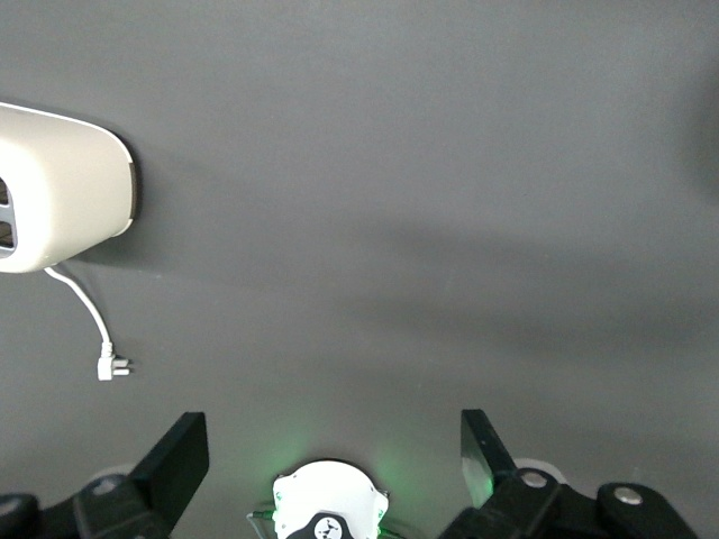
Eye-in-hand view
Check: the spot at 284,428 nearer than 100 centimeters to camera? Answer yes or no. yes
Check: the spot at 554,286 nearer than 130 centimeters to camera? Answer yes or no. yes
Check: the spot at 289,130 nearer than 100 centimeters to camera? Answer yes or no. yes
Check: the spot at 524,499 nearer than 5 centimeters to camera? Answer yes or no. no
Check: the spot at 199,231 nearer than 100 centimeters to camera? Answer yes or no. yes
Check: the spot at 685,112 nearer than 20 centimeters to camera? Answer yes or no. no
